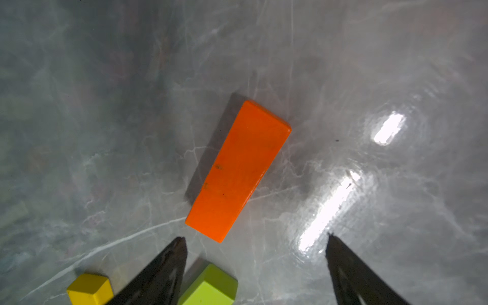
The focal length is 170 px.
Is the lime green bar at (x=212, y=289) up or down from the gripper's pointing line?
The gripper should go down.
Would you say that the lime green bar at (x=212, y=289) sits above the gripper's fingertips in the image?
No.
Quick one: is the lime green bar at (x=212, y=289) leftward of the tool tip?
Yes.
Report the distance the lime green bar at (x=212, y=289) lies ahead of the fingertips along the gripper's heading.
That'd be 1.2 cm.
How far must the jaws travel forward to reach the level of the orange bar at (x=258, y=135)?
The orange bar at (x=258, y=135) is 2.7 cm ahead.
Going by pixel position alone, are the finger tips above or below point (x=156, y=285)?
The finger tips appear above point (x=156, y=285) in the photo.
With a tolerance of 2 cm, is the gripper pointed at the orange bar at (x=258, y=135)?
No.
